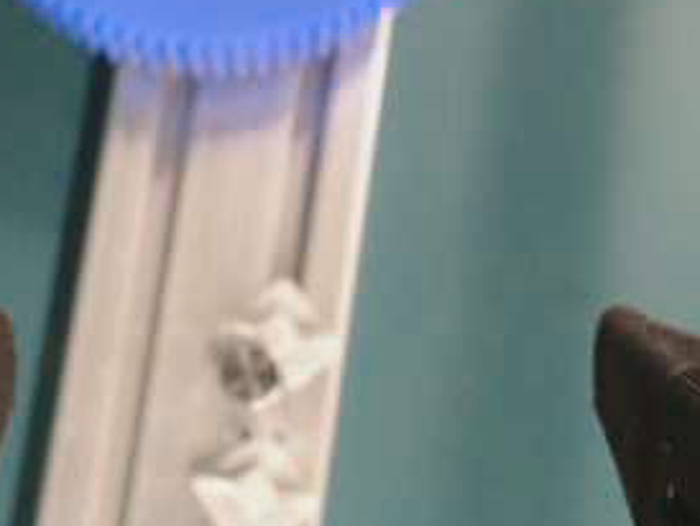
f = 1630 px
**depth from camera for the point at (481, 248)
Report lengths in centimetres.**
37.5cm.

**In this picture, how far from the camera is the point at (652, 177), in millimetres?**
381mm.

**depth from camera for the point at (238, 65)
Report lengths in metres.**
0.341m.

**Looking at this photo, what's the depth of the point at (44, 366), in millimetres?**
357mm.

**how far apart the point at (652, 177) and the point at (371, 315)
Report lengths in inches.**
2.9in.

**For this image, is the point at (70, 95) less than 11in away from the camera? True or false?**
False.

